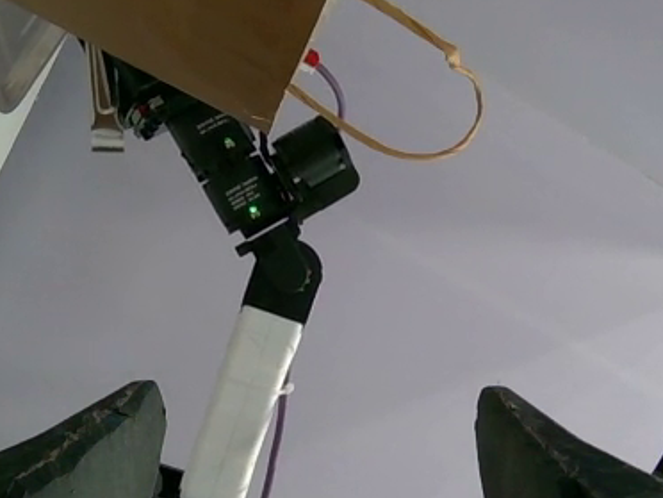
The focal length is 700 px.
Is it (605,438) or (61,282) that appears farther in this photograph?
(605,438)

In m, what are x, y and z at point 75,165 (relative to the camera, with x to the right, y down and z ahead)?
(-0.308, -0.100, 0.861)

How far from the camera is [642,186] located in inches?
37.33

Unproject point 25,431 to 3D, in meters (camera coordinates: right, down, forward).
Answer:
(-0.385, 0.229, 0.866)

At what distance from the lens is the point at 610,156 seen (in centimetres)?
94.3

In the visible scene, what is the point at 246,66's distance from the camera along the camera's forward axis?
328mm

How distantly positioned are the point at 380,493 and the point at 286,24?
745 mm

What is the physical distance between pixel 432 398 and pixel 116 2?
2.298 feet

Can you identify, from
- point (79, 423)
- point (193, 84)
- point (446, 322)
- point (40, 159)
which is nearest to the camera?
point (79, 423)

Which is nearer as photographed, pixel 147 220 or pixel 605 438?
pixel 147 220

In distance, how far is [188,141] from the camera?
0.57 m

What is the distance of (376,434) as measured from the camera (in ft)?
2.97

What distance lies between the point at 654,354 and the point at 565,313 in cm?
14.7

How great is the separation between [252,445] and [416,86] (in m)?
0.53

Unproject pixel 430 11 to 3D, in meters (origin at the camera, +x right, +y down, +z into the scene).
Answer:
(0.116, -0.274, 0.843)

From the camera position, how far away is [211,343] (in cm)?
88.5

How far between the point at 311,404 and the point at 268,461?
0.302ft

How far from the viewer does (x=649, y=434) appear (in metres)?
0.95

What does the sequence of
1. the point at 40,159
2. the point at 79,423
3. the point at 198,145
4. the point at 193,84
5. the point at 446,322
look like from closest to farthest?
1. the point at 79,423
2. the point at 193,84
3. the point at 198,145
4. the point at 40,159
5. the point at 446,322

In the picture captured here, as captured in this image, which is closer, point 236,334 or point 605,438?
point 236,334

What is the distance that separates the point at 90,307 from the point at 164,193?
0.555 ft

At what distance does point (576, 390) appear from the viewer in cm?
93.7

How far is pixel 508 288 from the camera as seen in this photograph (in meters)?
0.93
